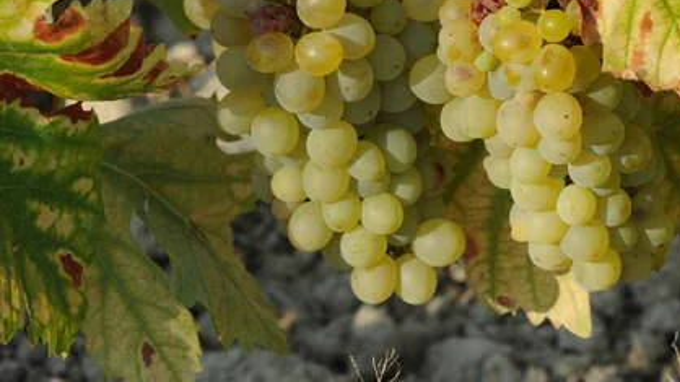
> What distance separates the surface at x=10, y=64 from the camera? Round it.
62 cm
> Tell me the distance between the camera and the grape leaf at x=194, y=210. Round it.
75 cm
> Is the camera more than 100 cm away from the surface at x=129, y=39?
no
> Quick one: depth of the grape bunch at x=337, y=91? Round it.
64 cm
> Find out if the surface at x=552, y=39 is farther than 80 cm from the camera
no
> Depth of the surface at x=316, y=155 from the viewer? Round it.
65 cm
